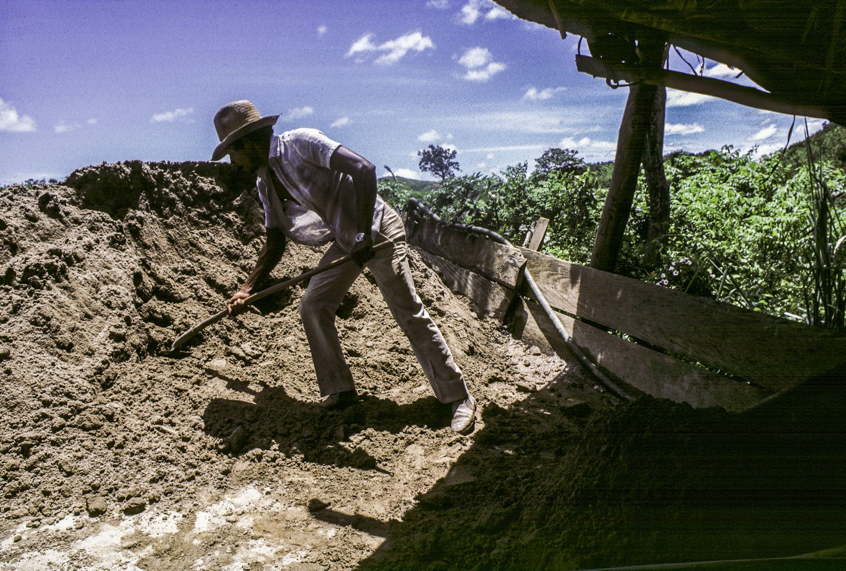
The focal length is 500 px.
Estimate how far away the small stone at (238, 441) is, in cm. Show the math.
Edges: (238, 426), (238, 452)
Physical span ≈ 15.3 cm
Span in the image = 452 - 426 = 26 px
Depth = focal length × physical span / span in the image = 500 × 15.3 / 26 = 294.2 cm
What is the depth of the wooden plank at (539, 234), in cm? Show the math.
Edges: (544, 217), (533, 250)
Physical span ≈ 33.6 cm
Span in the image = √((544 - 533)² + (250 - 217)²) = 35 px
Depth = focal length × physical span / span in the image = 500 × 33.6 / 35 = 480.0 cm
